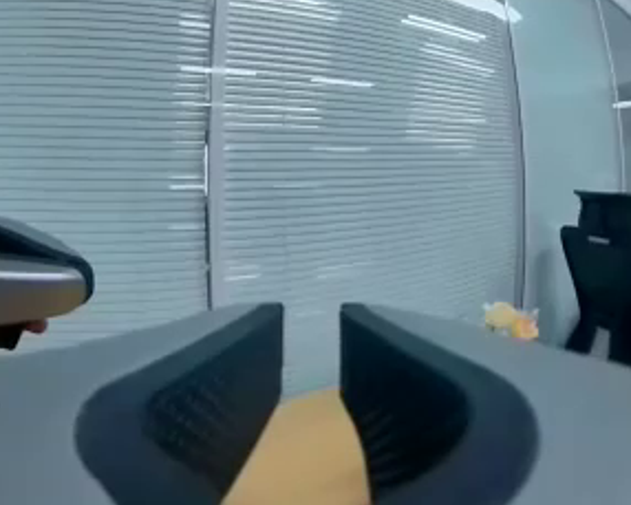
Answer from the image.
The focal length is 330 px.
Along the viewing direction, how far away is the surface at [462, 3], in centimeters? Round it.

89 cm

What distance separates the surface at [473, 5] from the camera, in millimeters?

908 mm

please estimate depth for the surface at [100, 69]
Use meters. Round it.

0.56 m

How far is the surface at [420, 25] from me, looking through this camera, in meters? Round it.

0.84 m

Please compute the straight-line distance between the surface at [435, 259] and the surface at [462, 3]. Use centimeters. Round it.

89 cm

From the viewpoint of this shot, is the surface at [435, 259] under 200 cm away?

yes

